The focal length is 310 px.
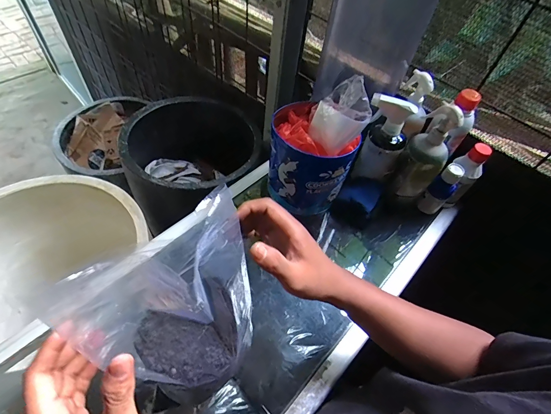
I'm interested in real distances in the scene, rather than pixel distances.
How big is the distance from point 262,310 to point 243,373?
113 mm

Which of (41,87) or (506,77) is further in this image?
(41,87)

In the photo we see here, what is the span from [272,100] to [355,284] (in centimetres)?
61.1

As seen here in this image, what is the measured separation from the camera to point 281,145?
1.699 feet

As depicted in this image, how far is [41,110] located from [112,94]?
73.9 cm

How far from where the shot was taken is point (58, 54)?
227.9 centimetres

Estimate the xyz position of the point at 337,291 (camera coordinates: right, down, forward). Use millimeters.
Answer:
(68, 93, 344)

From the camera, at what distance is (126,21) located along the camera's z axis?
4.314 ft

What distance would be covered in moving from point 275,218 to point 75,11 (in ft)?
6.354

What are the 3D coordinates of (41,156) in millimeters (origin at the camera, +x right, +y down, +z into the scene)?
(-1469, -317, 1952)

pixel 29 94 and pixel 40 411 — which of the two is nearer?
pixel 40 411

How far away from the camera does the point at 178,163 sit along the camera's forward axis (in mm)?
1191

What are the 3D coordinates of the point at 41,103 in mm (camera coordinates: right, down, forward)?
(-1670, -734, 2214)

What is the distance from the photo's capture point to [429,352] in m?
0.356

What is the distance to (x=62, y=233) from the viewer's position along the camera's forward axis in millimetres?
1026

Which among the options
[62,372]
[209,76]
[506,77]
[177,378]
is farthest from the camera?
[209,76]

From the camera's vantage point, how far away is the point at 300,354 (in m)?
0.586

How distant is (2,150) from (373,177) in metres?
2.320

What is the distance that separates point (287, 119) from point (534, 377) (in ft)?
1.586

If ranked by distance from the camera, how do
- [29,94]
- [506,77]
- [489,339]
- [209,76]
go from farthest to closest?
1. [29,94]
2. [209,76]
3. [506,77]
4. [489,339]

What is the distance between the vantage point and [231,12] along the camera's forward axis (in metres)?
0.915

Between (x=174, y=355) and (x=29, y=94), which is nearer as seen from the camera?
(x=174, y=355)

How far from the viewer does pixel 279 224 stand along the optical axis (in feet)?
1.103
